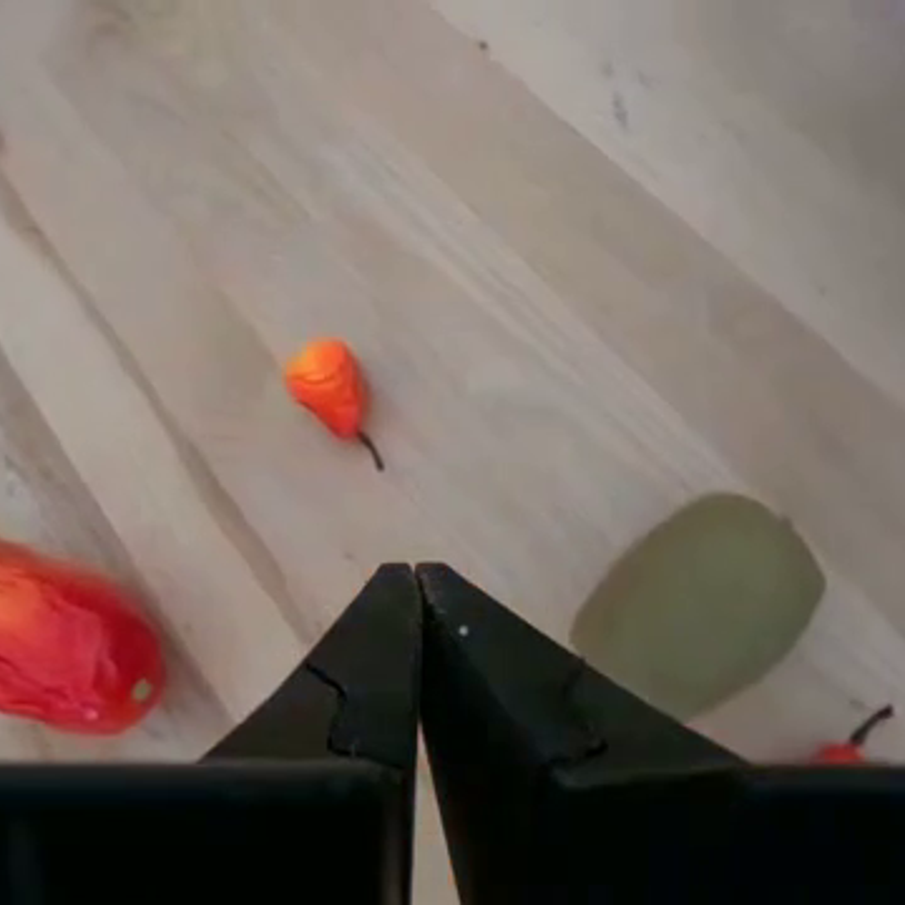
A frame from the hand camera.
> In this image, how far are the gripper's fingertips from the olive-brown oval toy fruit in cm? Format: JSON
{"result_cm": 14.9}
